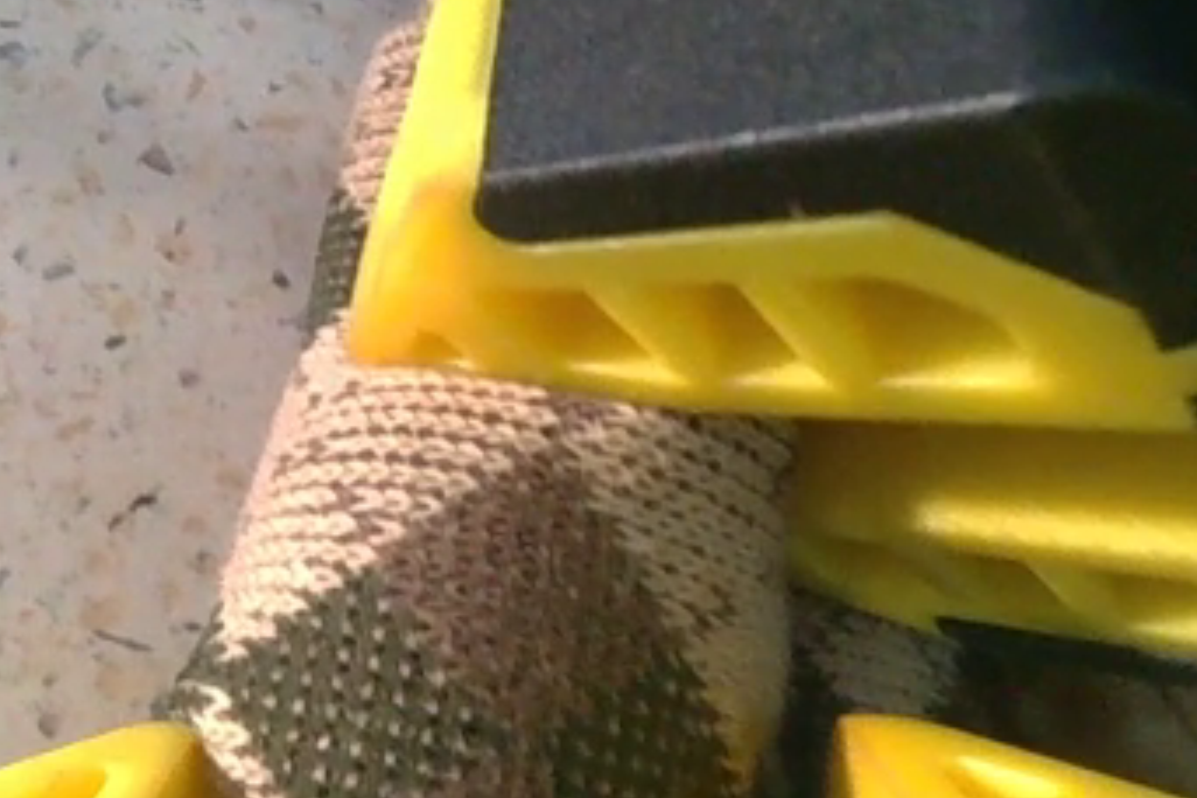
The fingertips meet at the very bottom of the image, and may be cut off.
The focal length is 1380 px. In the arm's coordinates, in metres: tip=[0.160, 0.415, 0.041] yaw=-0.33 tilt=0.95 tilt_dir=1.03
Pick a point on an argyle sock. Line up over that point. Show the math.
Argyle sock: pixel (498, 736)
Spot straight below the gripper: (522, 789)
Error right in the image ≈ -0.004 m
Error up in the image ≈ 0.002 m
Image right, in the arm's axes = (cos(yaw), sin(yaw)) = (cos(-0.33), sin(-0.33)) = (0.946, -0.324)
Image up, in the arm's axes = (-sin(yaw), cos(yaw)) = (0.324, 0.946)
Move = error right × image right + error up × image up = -0.004 × (0.946, -0.324) + 0.002 × (0.324, 0.946) = (-0.003, 0.003) m
Target = tip + move = (0.160, 0.415) + (-0.003, 0.003) = (0.157, 0.418) m
Length of the move = √((-0.003)² + 0.003²) = 0.004 m
Lined up to begin with (within 0.02 m)? 0.004 < 0.02, so yes
